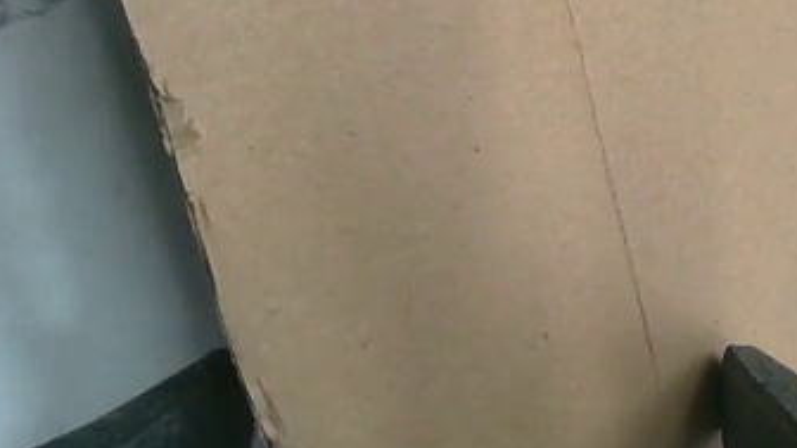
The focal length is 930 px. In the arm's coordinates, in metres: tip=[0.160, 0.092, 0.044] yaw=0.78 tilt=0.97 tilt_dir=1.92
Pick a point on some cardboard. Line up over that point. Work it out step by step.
Cardboard: at (608, 29)
Going straight down, the gripper lands at: (481, 372)
Error right in the image ≈ 0.010 m
Error up in the image ≈ 0.052 m
Image right, in the arm's axes = (cos(yaw), sin(yaw)) = (cos(0.78), sin(0.78)) = (0.711, 0.703)
Image up, in the arm's axes = (-sin(yaw), cos(yaw)) = (-0.703, 0.711)
Move = error right × image right + error up × image up = 0.010 × (0.711, 0.703) + 0.052 × (-0.703, 0.711) = (-0.029, 0.044) m
Target = tip + move = (0.160, 0.092) + (-0.029, 0.044) = (0.131, 0.136) m
Distance to move = √((-0.029)² + 0.044²) = 0.053 m
Already lined up (within 0.02 m)? 0.053 ≥ 0.02, so no
